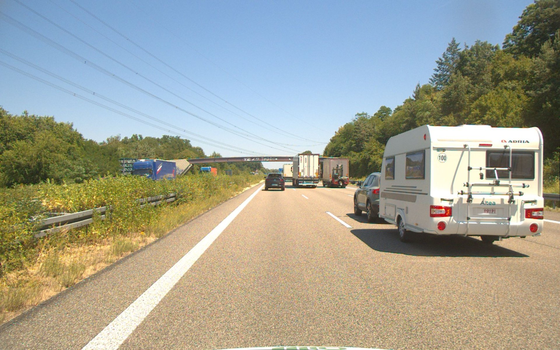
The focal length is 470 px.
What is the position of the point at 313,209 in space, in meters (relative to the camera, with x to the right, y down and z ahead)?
(1.32, 1.58, 21.09)

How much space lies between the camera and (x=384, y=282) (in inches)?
269

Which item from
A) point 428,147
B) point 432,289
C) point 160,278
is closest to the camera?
point 432,289

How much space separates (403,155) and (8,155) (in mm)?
62937

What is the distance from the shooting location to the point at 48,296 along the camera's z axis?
19.1ft

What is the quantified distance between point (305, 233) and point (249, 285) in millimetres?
5917

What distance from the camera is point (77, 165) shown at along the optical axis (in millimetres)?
66884

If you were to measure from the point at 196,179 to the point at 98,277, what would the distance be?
53.9 ft

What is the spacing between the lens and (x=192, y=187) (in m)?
20.7

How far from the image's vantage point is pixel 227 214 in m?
17.9

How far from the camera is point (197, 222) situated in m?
15.0

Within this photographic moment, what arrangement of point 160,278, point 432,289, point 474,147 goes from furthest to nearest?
point 474,147, point 160,278, point 432,289

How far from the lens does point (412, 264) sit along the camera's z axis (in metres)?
8.17

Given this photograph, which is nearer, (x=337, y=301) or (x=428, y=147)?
(x=337, y=301)

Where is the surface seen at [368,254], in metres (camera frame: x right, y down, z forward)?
(1.63, 1.53, 9.17)

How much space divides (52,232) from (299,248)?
15.6 ft

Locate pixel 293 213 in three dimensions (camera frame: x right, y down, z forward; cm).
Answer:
(35, 158, 1913)

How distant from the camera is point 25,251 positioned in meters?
7.39

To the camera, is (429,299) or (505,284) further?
(505,284)

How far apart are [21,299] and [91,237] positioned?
594 cm

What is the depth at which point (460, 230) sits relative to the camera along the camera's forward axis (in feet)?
26.1

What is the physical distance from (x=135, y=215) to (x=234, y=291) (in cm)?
732

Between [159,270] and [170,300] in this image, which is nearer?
[170,300]
